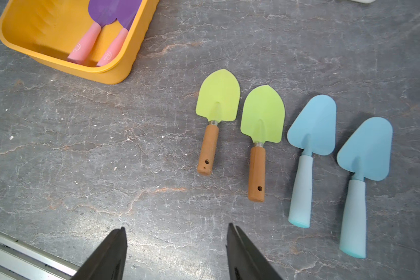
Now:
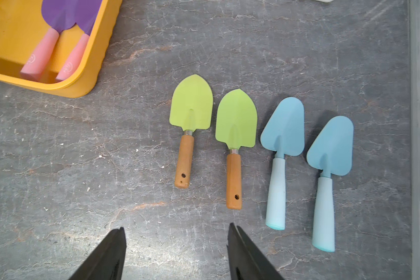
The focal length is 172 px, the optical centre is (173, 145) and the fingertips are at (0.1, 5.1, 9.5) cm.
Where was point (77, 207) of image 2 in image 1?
[104, 184]
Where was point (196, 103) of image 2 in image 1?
[223, 96]
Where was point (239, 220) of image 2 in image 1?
[259, 214]
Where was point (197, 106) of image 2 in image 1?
[223, 99]
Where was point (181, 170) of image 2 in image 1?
[204, 157]
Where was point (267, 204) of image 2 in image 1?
[291, 201]
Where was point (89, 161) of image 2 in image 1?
[118, 142]
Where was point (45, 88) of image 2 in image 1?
[87, 71]
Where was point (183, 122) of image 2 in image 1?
[209, 113]
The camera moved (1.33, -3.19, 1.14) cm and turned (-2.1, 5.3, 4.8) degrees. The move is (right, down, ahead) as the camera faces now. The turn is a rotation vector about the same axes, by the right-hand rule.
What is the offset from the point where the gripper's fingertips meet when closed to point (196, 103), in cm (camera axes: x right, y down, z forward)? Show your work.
In image 1: (223, 96)
Lens distortion: small
With the camera's turn undone = (223, 96) rotated by (2.1, -5.3, -4.8) degrees = (202, 87)
Disparity in y = 87 - 103 = -16 px
Pixels from centre = 87 - 145 = -58 px
Depth = (focal length × move down - pixels from centre × move ahead) / disparity = (172 × (-3.19) - (-58) × 1.14) / (-16) = (-548.68 - (-66.12)) / (-16) = -482.56 / (-16) = 30.2 cm
Right of the camera ≈ 4.1 cm
Down from the camera ≈ -7.0 cm
From the fingertips = (right, down, depth) - fingertips = (4.1, -7.0, 30.2) - (0.1, 5.1, 9.5) = (4.0, -12.1, 20.7) cm
Would closing now pinch that exact spot? no
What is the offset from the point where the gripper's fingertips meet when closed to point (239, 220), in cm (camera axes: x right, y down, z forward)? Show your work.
In image 1: (259, 214)
Lens distortion: small
With the camera's turn undone = (259, 214) rotated by (2.1, -5.3, -4.8) degrees = (244, 198)
Disparity in y = 198 - 220 = -22 px
Pixels from centre = 198 - 145 = 53 px
Depth = (focal length × move down - pixels from centre × move ahead) / disparity = (172 × (-3.19) - 53 × 1.14) / (-22) = (-548.68 - 60.42) / (-22) = -609.1 / (-22) = 27.7 cm
Right of the camera ≈ 10.6 cm
Down from the camera ≈ 11.2 cm
From the fingertips = (right, down, depth) - fingertips = (10.6, 11.2, 27.7) - (0.1, 5.1, 9.5) = (10.5, 6.1, 18.2) cm
Would closing now pinch that exact spot? no
